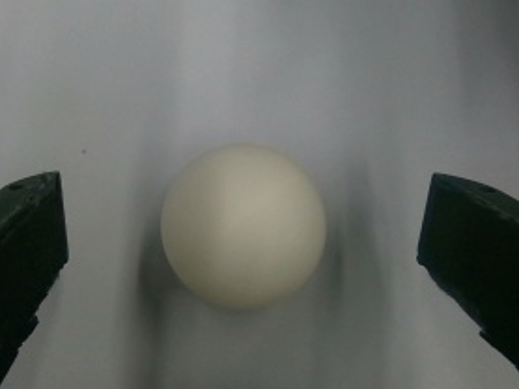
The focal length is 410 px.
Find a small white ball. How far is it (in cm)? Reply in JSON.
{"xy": [241, 225], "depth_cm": 8.7}
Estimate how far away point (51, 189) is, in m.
0.087
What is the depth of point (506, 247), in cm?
7.1
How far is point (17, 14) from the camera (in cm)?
15.4
